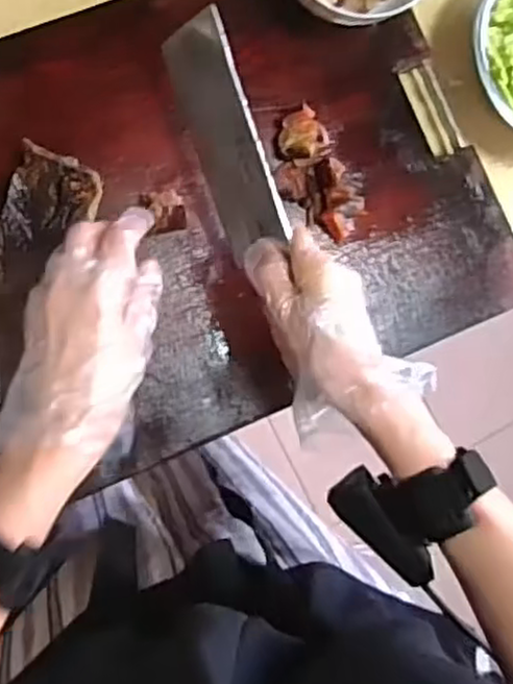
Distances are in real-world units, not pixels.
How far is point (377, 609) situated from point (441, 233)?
0.923 feet

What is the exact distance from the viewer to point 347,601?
0.539 metres

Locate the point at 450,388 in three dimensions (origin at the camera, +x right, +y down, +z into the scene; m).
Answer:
(0.382, 0.082, 1.563)

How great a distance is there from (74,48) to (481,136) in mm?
363

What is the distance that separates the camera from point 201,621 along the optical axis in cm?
38.4

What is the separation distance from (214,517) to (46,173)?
360 mm

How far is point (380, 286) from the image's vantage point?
23.23 inches

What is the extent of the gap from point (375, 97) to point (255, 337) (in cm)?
22.0

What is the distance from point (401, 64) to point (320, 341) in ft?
0.979

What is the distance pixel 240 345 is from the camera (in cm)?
56.6

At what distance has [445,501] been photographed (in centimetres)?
43.2

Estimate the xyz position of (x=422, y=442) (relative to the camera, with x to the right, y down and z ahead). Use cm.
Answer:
(9.0, 5.3, 43.7)

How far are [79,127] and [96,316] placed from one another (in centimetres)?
22.3

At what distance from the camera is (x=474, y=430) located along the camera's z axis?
1575 millimetres

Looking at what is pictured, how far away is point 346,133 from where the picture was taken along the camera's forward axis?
22.98 inches

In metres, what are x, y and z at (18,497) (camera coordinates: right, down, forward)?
(-0.127, 0.081, 0.384)

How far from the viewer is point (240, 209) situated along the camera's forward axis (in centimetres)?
50.2

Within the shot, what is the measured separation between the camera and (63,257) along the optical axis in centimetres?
41.8
